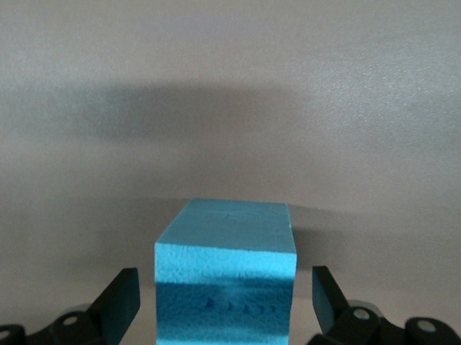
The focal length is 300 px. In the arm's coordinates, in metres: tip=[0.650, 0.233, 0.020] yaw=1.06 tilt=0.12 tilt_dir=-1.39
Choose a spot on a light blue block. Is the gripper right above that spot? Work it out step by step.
Light blue block: pixel (226, 280)
Spot straight below the gripper: (226, 270)
Offset right in the image ≈ 0.006 m
Offset up in the image ≈ 0.017 m, after correcting for the viewing angle (in raw pixels, the point is below the landing spot)
Image right, in the arm's axes = (cos(yaw), sin(yaw)) = (cos(1.06), sin(1.06)) = (0.489, 0.872)
Image up, in the arm's axes = (-sin(yaw), cos(yaw)) = (-0.872, 0.489)
Move = offset right × image right + offset up × image up = 0.006 × (0.489, 0.872) + 0.017 × (-0.872, 0.489) = (-0.012, 0.014) m
Goal = tip + move = (0.650, 0.233) + (-0.012, 0.014) = (0.638, 0.247) m
Length of the move = √((-0.012)² + 0.014²) = 0.018 m
Lined up (within 0.02 m)? 0.018 < 0.02, so yes
